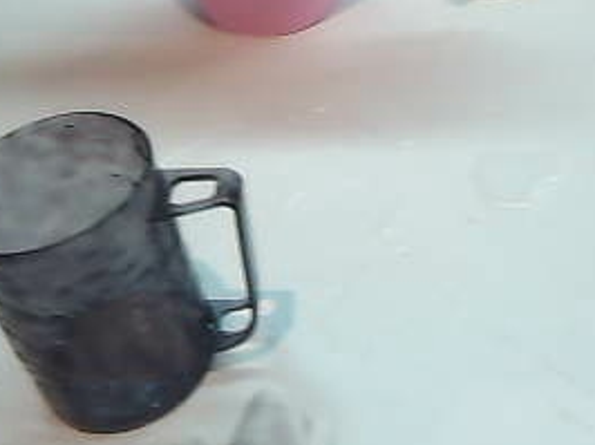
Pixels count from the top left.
The real width of the cup at pixel (57, 215) is roughly 96mm.
